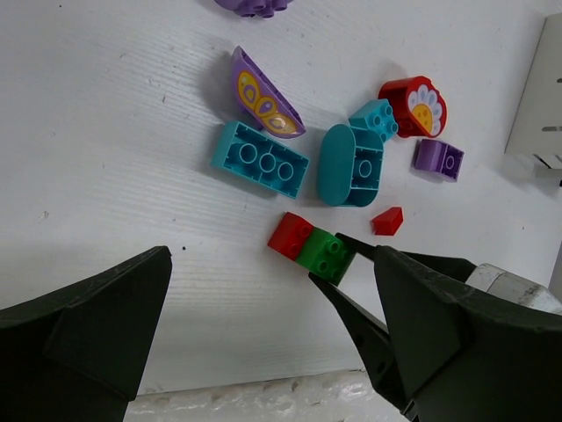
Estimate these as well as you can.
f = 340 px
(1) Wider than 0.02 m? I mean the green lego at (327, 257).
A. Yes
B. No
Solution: A
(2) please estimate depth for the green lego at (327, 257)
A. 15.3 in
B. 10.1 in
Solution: B
